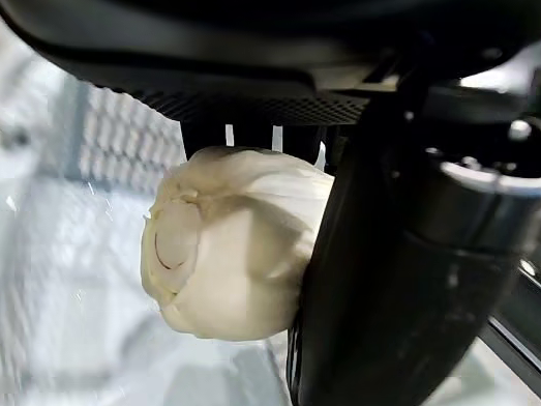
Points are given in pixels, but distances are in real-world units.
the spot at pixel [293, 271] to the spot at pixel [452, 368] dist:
4 cm.
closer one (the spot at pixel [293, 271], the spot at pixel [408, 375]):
The spot at pixel [408, 375].
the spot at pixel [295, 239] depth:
9 cm.
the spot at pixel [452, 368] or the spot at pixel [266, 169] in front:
The spot at pixel [452, 368].
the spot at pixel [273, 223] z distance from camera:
10 cm.
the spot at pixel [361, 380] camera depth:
7 cm.
